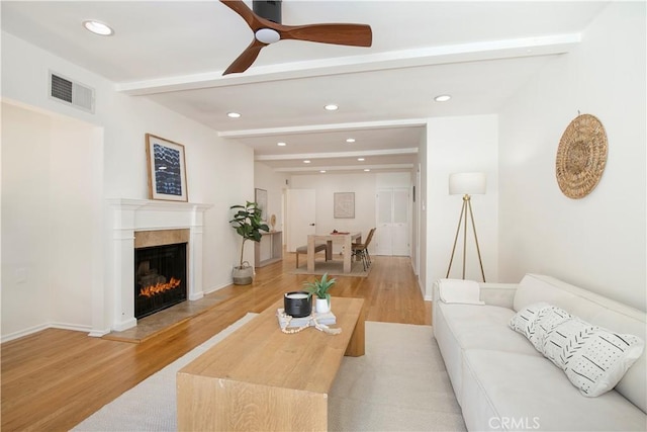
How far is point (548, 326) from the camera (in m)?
1.653
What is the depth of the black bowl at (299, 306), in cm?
198.3
